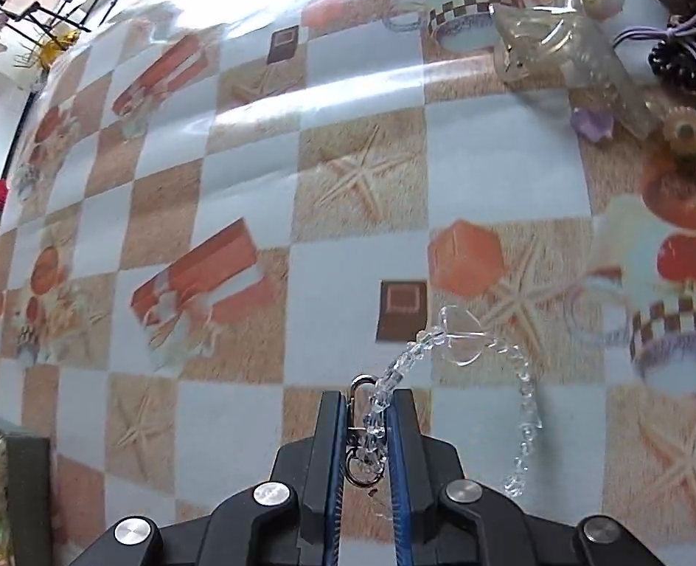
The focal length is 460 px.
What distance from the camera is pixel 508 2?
0.19m

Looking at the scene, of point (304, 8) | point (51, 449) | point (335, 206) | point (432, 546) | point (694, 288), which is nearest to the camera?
point (432, 546)

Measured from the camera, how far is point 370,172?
8.06 inches

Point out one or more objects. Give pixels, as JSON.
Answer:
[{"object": "clear hair clip", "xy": [573, 54]}, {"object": "metal clasp", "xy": [352, 404]}]

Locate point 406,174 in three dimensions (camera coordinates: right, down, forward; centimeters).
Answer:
(2.6, -4.8, 19.6)

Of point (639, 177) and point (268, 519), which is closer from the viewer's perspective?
point (268, 519)

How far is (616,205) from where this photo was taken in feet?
0.51

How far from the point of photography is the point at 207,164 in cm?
25.3

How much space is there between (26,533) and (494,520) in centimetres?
34.4

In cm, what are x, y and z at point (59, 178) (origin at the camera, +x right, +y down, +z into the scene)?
(-26.0, -9.4, 34.0)

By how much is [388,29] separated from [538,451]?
0.22 meters

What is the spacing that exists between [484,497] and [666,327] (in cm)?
11.5

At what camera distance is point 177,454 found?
0.21 metres

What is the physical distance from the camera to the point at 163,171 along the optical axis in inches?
10.63

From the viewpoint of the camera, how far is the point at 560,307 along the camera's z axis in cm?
15.6

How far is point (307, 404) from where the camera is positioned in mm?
191

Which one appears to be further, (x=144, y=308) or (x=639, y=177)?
(x=144, y=308)

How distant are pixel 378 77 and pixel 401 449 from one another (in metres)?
0.19
